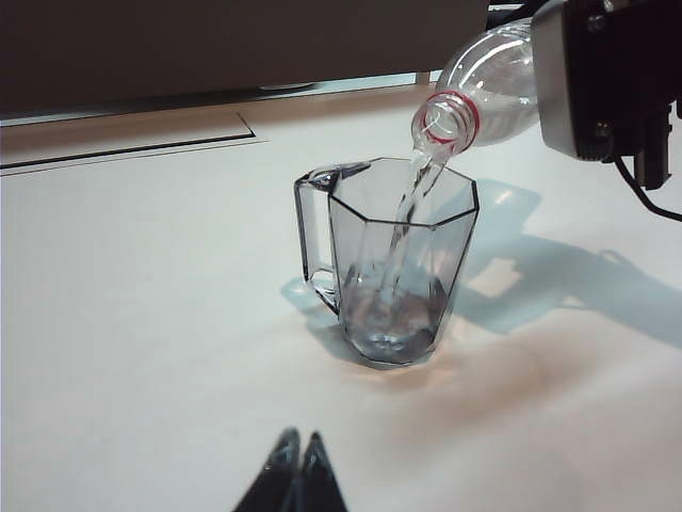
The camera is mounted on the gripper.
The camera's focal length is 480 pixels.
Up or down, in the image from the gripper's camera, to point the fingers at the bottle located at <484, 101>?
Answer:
up
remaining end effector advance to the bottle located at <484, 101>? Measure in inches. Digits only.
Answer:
8.0
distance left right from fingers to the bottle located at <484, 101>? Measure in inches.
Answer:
right 3.1
